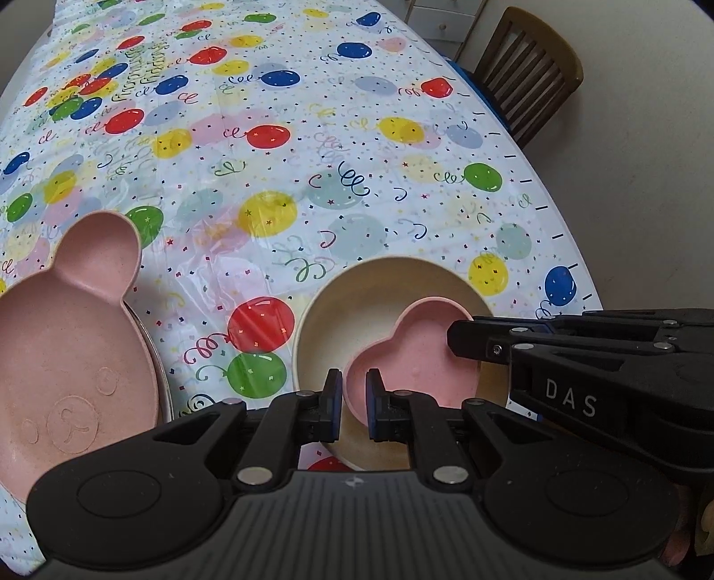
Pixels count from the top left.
how far away is the spot at <123, 435> from the camera in this shot
Use cm. Leave out the unit. 17.1
So how far away from us is the spot at <554, 436> in this picture in cm? Leave out the unit. 6.8
What's the range from the camera to the spot at <271, 72> in cm? Leave out the unit. 33.1
Report the depth value at the spot at <292, 304>. Use cm. Leave out the unit. 24.3
So how far away from us is the spot at <274, 436> in this picture in cm? Leave out the unit. 7.5
Checking: how far is the spot at <297, 305> from my camera right now in cm? Leave out the unit. 24.4
camera to the spot at <181, 214> distance pls
Use cm. Leave out the unit. 24.9
Please estimate how far the spot at <123, 435> lies from the spot at <181, 214>. Use cm. Leave out the unit. 18.0
